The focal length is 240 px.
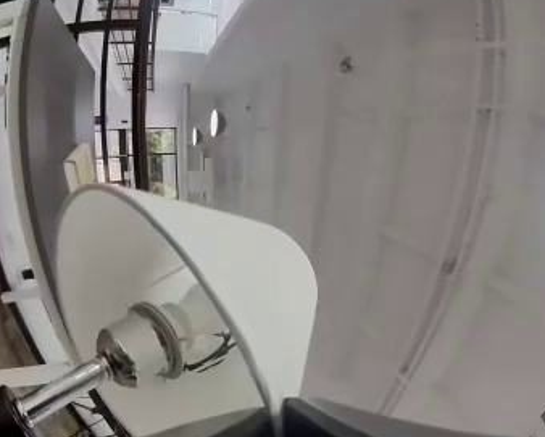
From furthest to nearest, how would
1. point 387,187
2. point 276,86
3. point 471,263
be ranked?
1. point 276,86
2. point 387,187
3. point 471,263

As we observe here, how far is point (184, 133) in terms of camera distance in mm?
7267

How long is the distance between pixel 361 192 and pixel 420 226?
0.838 m

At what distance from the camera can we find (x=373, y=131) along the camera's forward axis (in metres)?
2.741

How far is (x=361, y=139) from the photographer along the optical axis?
2.880 metres

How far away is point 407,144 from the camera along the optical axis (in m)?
2.414

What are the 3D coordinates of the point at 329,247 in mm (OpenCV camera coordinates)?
(826, 399, 3458)

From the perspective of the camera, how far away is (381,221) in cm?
273.0

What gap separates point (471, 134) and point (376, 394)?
3.274 meters

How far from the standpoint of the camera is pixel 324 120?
10.944ft

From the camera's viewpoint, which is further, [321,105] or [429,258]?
[321,105]

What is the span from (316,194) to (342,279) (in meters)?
1.291

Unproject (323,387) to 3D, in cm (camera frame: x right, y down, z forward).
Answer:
(95.7, 296.4, 358.5)

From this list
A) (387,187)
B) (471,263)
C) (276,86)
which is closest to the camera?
(471,263)

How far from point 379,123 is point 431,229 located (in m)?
1.287

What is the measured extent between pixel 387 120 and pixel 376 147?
0.325m

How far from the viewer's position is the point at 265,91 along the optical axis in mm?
4419

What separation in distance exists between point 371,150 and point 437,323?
6.623 feet

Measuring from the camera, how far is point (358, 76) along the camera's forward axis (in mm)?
2783

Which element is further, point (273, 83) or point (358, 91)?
point (273, 83)

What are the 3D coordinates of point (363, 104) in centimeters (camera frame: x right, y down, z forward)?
(104.8, -137.4, 279.7)

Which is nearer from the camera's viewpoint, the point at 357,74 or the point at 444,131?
the point at 444,131

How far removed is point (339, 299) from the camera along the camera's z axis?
332.4 cm
